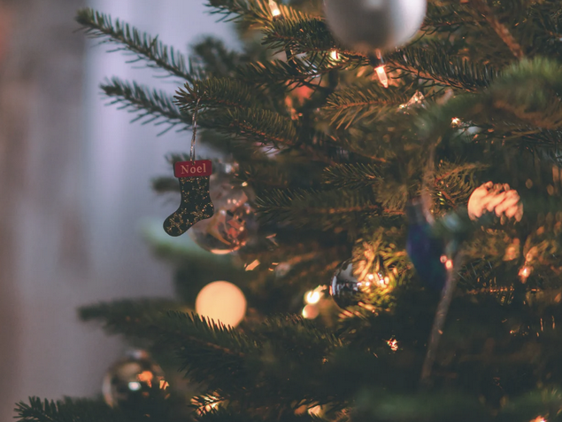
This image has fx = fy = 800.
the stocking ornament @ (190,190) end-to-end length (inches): 3.9
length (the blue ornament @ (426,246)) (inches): 2.4
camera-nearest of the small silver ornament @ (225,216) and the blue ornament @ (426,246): blue ornament
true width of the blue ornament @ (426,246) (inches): 0.9
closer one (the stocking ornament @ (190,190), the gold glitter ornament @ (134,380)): stocking ornament
